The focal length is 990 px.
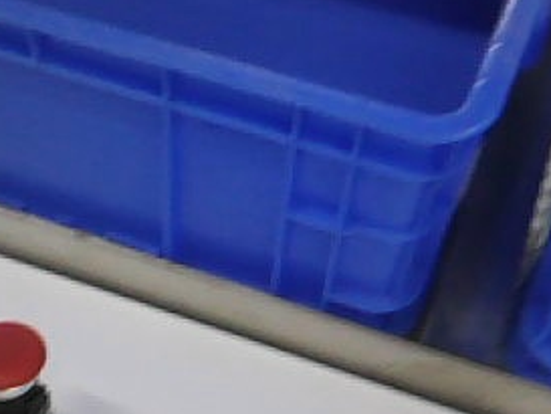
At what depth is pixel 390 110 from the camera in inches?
16.63

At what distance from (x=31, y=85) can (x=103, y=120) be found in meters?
0.040

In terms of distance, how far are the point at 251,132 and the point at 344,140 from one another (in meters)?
0.042

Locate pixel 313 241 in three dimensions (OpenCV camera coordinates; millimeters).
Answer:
(19, 17, 496)

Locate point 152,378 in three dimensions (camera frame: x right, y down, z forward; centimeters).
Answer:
(-6.6, 9.2, 52.4)

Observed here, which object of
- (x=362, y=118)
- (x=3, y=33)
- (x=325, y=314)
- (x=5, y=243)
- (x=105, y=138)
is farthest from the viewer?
(x=5, y=243)

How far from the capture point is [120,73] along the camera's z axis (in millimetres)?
456

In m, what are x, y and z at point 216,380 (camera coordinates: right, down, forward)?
(-0.031, 0.093, 0.528)

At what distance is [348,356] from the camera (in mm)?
533

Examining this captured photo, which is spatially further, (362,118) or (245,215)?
(245,215)

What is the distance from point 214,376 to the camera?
1.740 feet

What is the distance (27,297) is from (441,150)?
25.9cm

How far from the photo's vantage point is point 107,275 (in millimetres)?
561

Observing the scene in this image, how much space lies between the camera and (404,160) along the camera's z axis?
43.5 cm

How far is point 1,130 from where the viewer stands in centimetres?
52.2

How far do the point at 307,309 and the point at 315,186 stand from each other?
8.9 cm

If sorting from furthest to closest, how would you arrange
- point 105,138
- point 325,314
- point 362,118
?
1. point 325,314
2. point 105,138
3. point 362,118

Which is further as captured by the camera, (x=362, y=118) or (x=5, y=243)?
(x=5, y=243)

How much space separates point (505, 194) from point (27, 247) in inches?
10.95

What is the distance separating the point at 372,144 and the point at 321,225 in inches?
2.41

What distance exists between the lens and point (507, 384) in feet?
1.669

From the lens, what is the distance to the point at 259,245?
0.515m

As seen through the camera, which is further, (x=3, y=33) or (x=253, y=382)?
(x=253, y=382)
